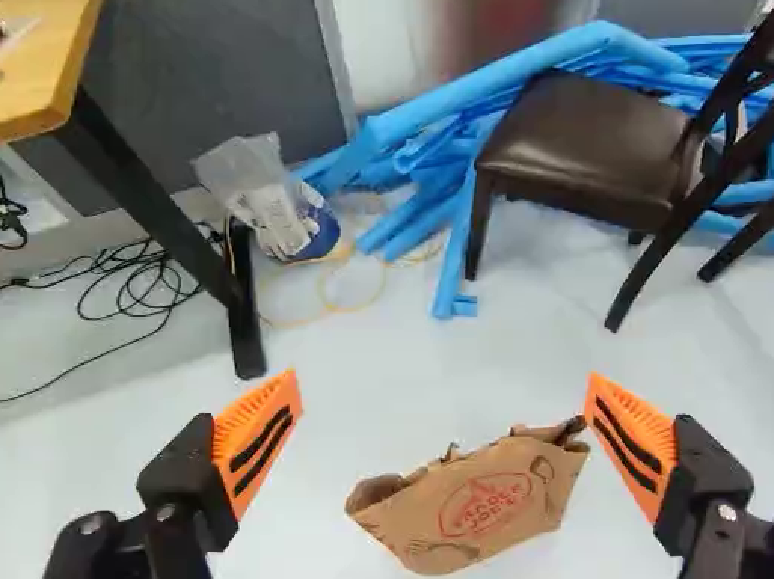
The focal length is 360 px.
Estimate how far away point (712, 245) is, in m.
1.180
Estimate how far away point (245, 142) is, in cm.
85.6
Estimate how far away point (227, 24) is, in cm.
83.8
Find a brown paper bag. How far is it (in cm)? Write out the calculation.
Position in the image: (444, 517)
Opposite edges: (377, 539), (587, 452)
Span in pixels = sqrt((587 - 377)^2 + (539 - 452)^2) = 227 px
Physical span ≈ 34.9 cm
Distance from the camera = focal length * physical span / span in pixels = 360 * 34.9 / 227 = 55.3 cm
